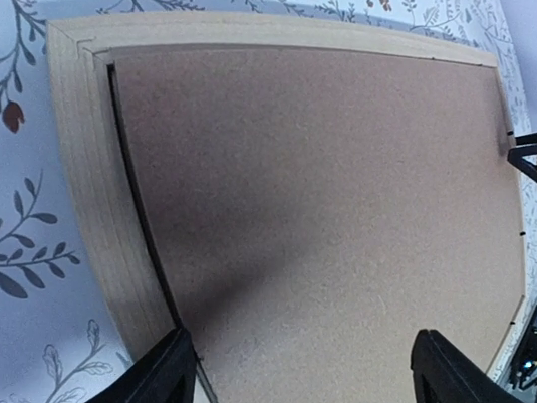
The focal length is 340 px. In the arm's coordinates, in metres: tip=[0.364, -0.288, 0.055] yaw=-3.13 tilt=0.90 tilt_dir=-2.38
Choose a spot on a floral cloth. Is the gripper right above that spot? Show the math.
Floral cloth: at (56, 352)
Going straight down, the gripper lands at: (235, 319)
Gap right in the image ~ -0.068 m
Gap up in the image ~ -0.010 m
Image right, in the arm's axes = (cos(yaw), sin(yaw)) = (cos(-3.13), sin(-3.13)) = (-1.000, -0.012)
Image up, in the arm's axes = (-sin(yaw), cos(yaw)) = (0.012, -1.000)
Move = gap right * image right + gap up * image up = -0.068 * (-1.000, -0.012) + (-0.010) * (0.012, -1.000) = (0.068, 0.011) m
New position = tip + move = (0.364, -0.288) + (0.068, 0.011) = (0.432, -0.277) m
Length of the move = sqrt(0.068**2 + 0.011**2) = 0.069 m
Lined up (within 0.02 m)? 0.069 >= 0.02, so no
